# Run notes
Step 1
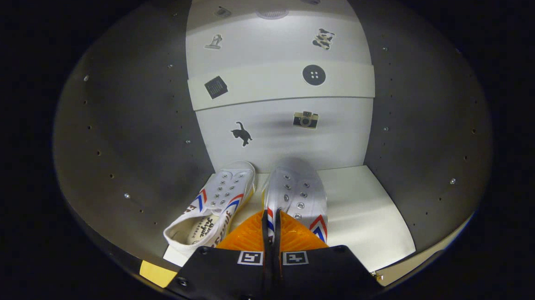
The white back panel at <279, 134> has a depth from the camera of 268 mm.
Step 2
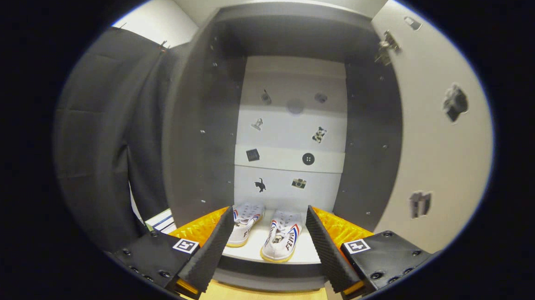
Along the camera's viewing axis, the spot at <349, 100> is 399 mm out.
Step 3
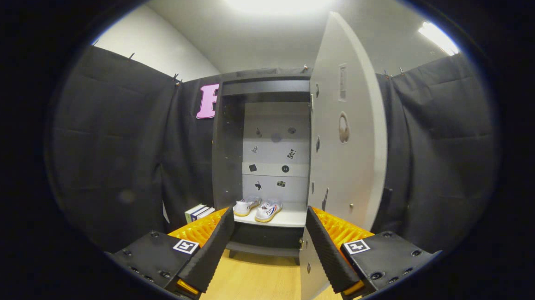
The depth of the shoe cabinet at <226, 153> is 629 mm.
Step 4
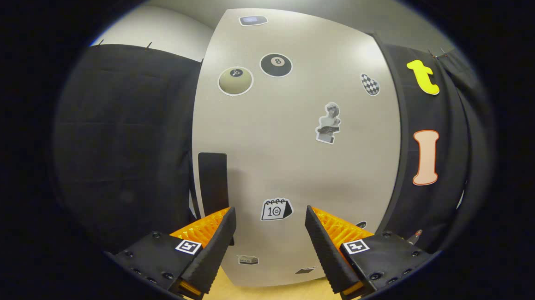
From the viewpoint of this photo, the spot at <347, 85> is 209 mm away.
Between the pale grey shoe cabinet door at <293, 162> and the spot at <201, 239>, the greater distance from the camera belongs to the pale grey shoe cabinet door at <293, 162>.
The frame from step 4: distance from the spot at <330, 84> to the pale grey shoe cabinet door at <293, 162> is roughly 153 mm
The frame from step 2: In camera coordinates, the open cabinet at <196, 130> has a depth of 263 mm.
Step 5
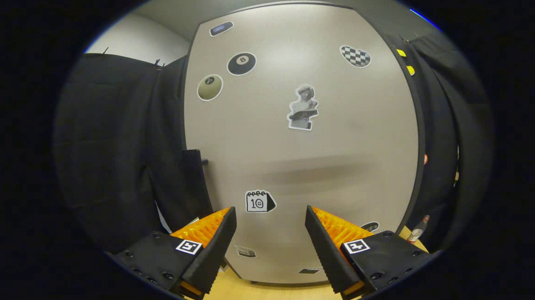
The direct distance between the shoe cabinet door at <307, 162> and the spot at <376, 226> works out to 183 mm.
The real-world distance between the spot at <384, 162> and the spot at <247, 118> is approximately 202 mm.
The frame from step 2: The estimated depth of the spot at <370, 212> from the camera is 238 mm.
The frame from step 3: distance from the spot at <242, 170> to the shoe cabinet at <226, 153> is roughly 197 mm
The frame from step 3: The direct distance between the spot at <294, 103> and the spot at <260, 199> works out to 606 mm.
